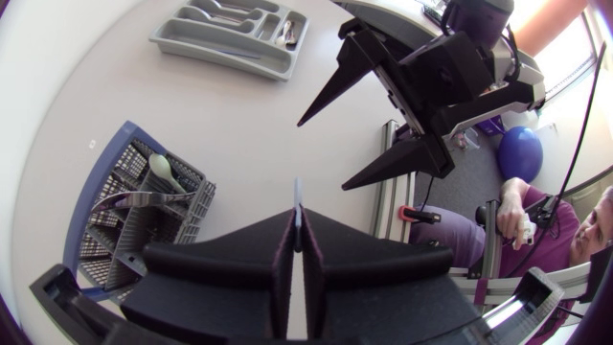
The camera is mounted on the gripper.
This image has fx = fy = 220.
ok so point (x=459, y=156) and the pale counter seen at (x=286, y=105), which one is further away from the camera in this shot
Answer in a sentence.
Seen from the camera, of point (x=459, y=156) and the pale counter seen at (x=286, y=105) the further one is point (x=459, y=156).
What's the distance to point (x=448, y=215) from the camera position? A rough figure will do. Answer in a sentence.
Point (x=448, y=215) has a depth from the camera of 621 mm.
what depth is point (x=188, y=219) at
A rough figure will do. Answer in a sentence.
The camera is separated from point (x=188, y=219) by 222 mm.
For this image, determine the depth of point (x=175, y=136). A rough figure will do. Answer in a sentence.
The z-distance from the camera to point (x=175, y=136) is 367 mm.
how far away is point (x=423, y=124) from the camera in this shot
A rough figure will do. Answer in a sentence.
The camera's distance to point (x=423, y=124) comes out to 158 mm.
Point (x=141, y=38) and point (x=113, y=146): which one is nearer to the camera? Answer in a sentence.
In the depth comparison of point (x=141, y=38) and point (x=113, y=146), the closer one is point (x=113, y=146).
